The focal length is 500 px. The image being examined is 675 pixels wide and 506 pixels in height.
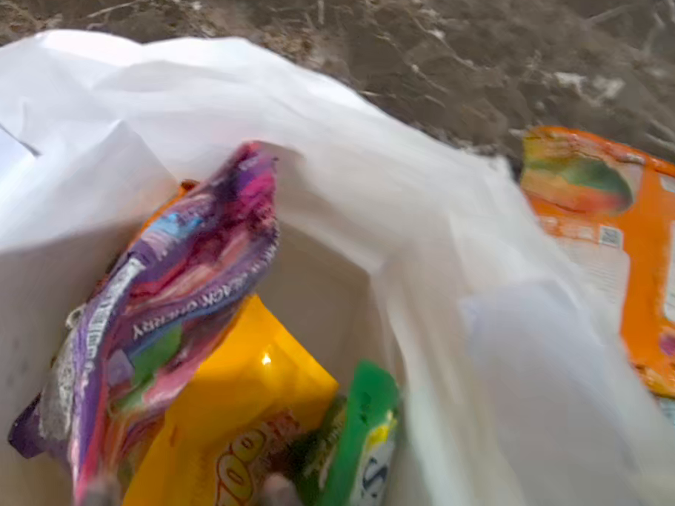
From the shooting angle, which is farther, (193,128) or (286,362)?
(286,362)

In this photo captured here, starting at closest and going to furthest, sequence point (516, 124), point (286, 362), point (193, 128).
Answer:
point (193, 128)
point (286, 362)
point (516, 124)

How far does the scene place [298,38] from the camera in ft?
1.354

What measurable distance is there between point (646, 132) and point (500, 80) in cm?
9.9

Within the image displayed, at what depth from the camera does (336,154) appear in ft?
0.482

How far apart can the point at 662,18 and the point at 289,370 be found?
1.314 ft

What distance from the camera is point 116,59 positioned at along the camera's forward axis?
110 mm

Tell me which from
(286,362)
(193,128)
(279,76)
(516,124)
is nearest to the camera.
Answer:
(279,76)

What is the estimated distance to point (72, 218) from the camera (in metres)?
0.168

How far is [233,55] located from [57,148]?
2.62 inches

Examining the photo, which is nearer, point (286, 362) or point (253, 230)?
point (253, 230)

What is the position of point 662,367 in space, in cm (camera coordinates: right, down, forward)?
(17.3, 5.9, 35.2)

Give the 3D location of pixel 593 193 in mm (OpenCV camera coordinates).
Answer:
(149, -36, 368)

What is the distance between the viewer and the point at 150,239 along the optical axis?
133 millimetres

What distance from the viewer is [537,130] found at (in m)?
0.388

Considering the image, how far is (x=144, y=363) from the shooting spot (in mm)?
135

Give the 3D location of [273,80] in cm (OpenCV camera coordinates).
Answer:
(-1.6, -3.9, 12.0)

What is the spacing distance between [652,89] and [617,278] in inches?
6.34

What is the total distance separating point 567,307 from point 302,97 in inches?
2.67

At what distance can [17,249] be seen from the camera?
0.160 m

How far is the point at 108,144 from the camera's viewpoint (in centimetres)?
14.7

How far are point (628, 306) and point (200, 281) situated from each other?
282 mm
